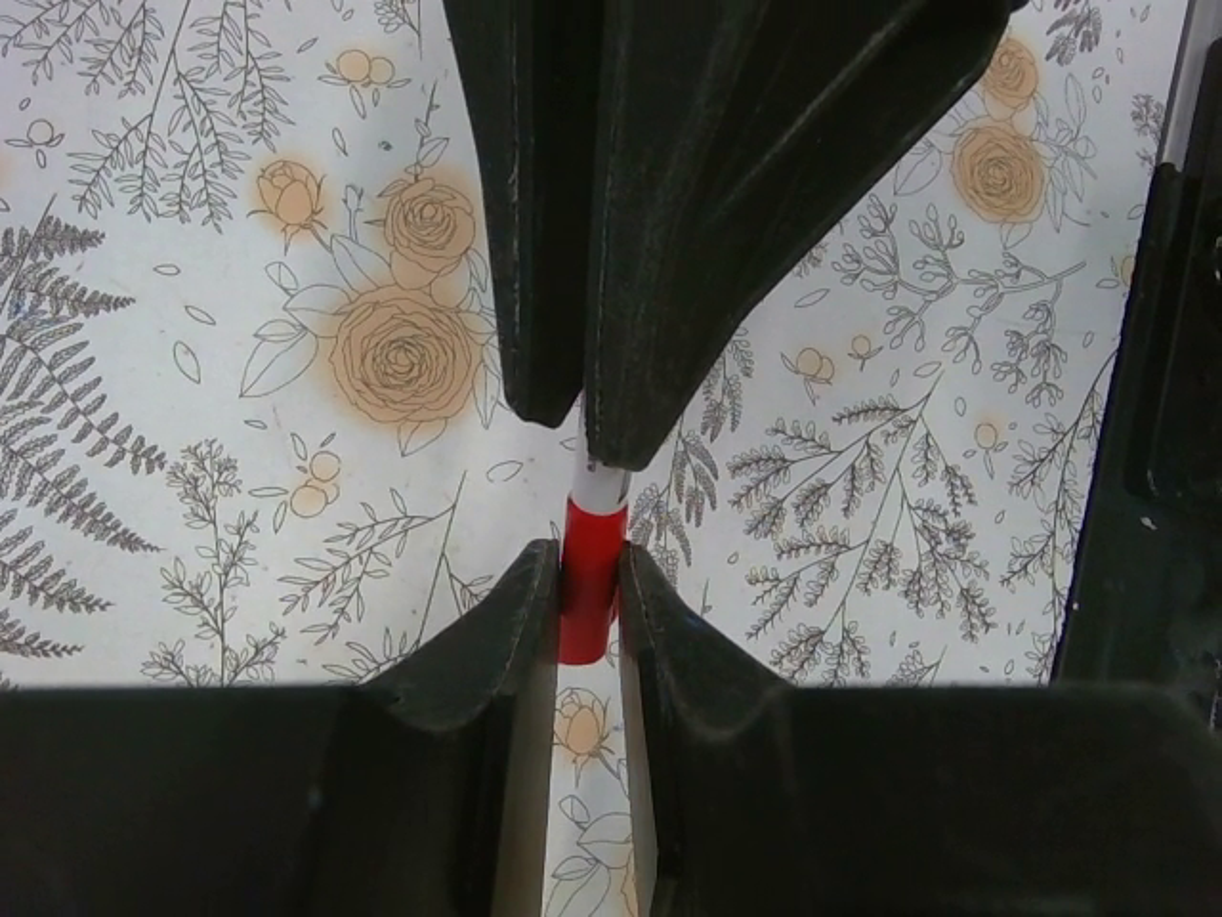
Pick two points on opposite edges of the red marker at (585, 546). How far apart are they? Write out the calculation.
Physical size ≈ 1.0 cm
Edges: (564, 544), (619, 551)
Size in pixels = sqrt((619 - 564)^2 + (551 - 544)^2) = 55 px
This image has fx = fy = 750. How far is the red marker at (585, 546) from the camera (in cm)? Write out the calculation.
Distance from the camera = focal length * physical size / size in pixels = 750 * 1.0 / 55 = 13.6 cm
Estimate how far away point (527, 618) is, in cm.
10.1
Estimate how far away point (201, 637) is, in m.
0.20
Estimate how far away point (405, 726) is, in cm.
4.0
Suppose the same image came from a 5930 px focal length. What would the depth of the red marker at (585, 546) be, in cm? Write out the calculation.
Distance from the camera = focal length * physical size / size in pixels = 5930 * 1.0 / 55 = 107.8 cm
